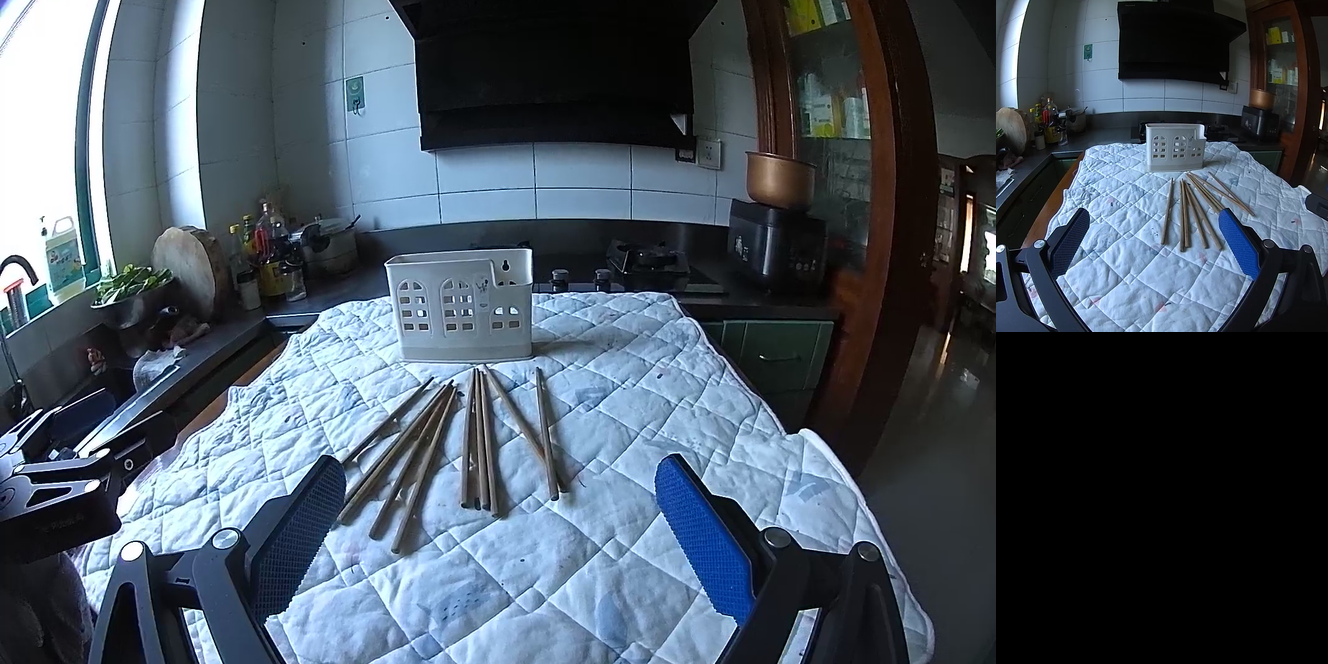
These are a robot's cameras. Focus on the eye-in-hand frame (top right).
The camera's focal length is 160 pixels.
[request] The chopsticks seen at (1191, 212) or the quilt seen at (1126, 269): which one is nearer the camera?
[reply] The quilt
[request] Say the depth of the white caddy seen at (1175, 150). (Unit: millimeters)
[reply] 495mm
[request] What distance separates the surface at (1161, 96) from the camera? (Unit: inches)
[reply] 47.1in
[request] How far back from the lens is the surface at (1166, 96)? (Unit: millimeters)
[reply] 1202mm
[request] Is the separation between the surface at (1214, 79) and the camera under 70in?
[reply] Yes
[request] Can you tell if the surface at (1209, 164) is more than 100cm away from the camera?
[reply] No
